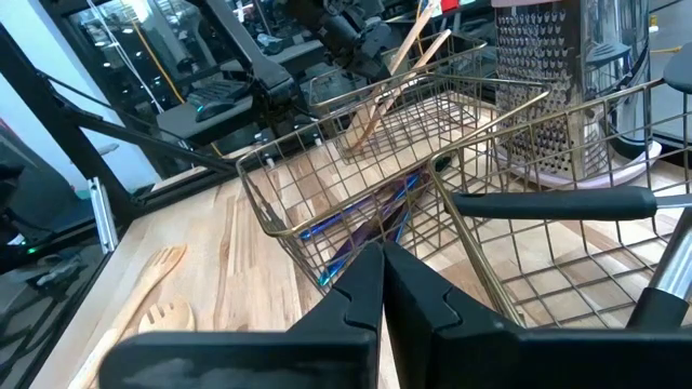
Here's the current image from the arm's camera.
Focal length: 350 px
Looking at this photo directly, which side of the picture is the dark handle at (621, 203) on, right or left? right
For the dark handle to be deleted by the crop, which half of the frame should be trimmed off, left or right? right
